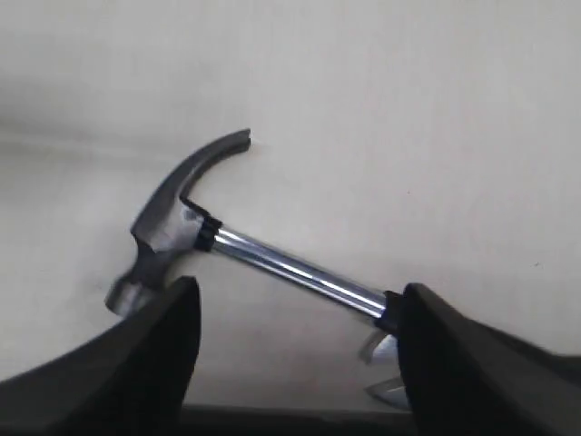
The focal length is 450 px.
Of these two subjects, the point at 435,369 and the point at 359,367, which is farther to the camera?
the point at 359,367

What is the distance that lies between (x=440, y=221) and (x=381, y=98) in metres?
0.070

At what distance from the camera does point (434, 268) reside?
0.744 feet

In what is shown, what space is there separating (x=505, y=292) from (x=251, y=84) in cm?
16.7

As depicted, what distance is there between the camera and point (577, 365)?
0.223 m

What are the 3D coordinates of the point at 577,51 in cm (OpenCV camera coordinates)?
(15.8, -8.1, 24.7)

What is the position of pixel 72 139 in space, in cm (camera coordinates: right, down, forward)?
(-10.1, -2.8, 20.9)

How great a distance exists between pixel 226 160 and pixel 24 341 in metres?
0.119

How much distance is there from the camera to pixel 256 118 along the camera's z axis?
0.223m

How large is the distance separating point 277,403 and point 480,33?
0.703ft

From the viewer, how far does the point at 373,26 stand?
0.768 ft

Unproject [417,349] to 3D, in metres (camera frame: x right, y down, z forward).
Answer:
(0.030, 0.035, 0.106)

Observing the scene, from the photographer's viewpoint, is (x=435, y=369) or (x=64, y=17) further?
(x=64, y=17)

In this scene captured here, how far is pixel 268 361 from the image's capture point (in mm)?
210

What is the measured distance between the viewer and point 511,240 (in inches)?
9.20

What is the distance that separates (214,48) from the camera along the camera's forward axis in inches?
8.82

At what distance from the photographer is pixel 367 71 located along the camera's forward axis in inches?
9.14

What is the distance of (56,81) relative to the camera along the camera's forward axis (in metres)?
0.211

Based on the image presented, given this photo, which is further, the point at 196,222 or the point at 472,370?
the point at 196,222

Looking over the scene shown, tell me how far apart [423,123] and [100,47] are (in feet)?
0.538

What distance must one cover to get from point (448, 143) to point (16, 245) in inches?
8.36
